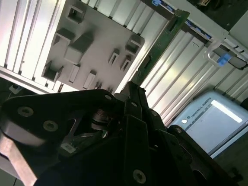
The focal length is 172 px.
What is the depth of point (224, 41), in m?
0.274
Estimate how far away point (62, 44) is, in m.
0.436
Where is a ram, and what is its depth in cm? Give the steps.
Pixel: (158, 52)
Endpoints: (136, 83), (183, 11)
Size in pixels = √((183 − 136)² + (83 − 11)²) = 86 px
True size ≈ 8.2 cm
Depth = focal length × true size / size in pixels = 172 × 8.2 / 86 = 16.4 cm
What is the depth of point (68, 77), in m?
0.474
